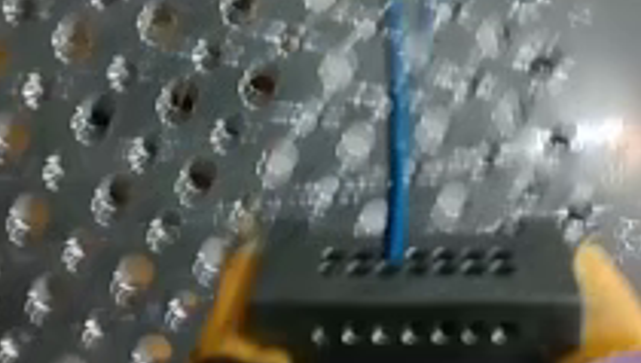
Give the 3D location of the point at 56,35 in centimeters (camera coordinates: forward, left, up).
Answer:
(22.5, 6.3, 3.5)

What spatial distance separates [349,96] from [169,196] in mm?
50

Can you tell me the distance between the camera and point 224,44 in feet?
0.740

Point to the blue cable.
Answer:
(401,117)

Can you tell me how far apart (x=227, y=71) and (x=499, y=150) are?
70 mm

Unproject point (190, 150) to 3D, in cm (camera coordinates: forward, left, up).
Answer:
(22.7, 3.1, 0.7)

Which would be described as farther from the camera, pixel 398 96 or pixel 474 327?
pixel 398 96

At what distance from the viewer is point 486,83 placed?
8.92 inches

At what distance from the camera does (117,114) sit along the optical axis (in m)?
0.226

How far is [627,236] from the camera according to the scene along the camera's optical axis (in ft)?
0.750

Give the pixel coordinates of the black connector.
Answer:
[407, 300]

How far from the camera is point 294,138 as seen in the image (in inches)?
8.93

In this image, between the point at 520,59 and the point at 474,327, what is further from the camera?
the point at 520,59

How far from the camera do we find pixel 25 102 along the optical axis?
22.6 centimetres

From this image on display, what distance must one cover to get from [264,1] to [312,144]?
0.121ft

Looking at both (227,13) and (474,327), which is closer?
(474,327)

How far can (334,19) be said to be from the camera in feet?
0.739

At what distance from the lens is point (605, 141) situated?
228mm
